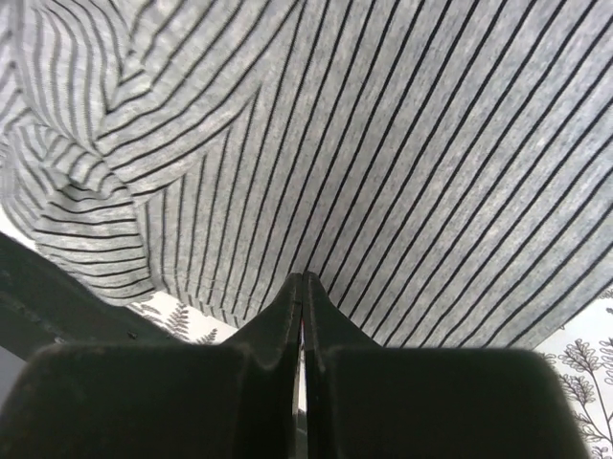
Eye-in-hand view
(1) Determine whether point [67, 23] is positioned farther from the camera than point [554, 61].
A) Yes B) No
Solution: A) Yes
(2) I'd like the distance from the camera to point [8, 92].
A) 15.1 cm B) 25.6 cm
Solution: A) 15.1 cm
(3) Using depth, how far is point [374, 338] from point [554, 61]?
A) 11.5 cm B) 6.4 cm
Solution: A) 11.5 cm
(4) In this picture, how far from the camera is point [572, 143]?
A) 1.1 cm B) 2.3 cm C) 10.5 cm D) 4.9 cm
Solution: C) 10.5 cm
(5) Using depth, how far is point [179, 93] from point [236, 138]?
A) 5.6 cm B) 3.7 cm C) 8.5 cm D) 2.5 cm
Solution: D) 2.5 cm
(6) I'd like the distance from the camera to point [179, 93].
A) 3.0 cm B) 6.2 cm C) 13.1 cm
Solution: C) 13.1 cm
(7) Tell me the distance from the camera to point [374, 338].
A) 56.9 cm B) 16.0 cm C) 37.2 cm D) 24.4 cm
Solution: B) 16.0 cm
